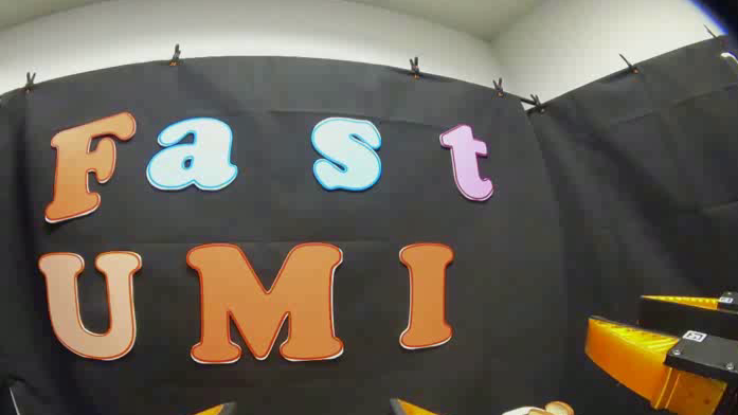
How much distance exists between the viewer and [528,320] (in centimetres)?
86.0

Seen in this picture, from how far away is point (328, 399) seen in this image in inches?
26.90

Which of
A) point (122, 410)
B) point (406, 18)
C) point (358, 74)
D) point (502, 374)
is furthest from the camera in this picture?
point (406, 18)

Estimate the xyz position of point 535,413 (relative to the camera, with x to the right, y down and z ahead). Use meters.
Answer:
(0.404, 0.480, 0.557)

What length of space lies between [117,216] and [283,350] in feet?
1.816

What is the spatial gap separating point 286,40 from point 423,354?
166.7cm

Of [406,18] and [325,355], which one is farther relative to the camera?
[406,18]

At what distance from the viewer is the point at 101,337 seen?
1.868 ft

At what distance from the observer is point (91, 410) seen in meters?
0.505

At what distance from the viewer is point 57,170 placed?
2.066 ft

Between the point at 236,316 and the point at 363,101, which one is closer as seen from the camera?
the point at 236,316

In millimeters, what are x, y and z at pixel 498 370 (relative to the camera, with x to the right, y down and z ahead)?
(385, 484, 797)

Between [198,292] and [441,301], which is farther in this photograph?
[441,301]

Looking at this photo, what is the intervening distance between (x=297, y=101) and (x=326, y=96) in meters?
0.083

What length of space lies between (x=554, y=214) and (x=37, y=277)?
5.040ft

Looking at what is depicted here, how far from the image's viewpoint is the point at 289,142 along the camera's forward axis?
2.665ft

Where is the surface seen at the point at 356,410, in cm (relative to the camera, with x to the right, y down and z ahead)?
(-1.0, 55.8, 69.2)

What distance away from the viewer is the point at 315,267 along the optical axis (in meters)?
0.745

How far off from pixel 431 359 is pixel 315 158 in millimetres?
638

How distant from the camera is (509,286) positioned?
34.13 inches

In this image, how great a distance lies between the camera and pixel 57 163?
0.634 meters

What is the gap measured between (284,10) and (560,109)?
4.918 ft

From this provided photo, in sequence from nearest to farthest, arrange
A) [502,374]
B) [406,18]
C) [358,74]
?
[502,374] → [358,74] → [406,18]
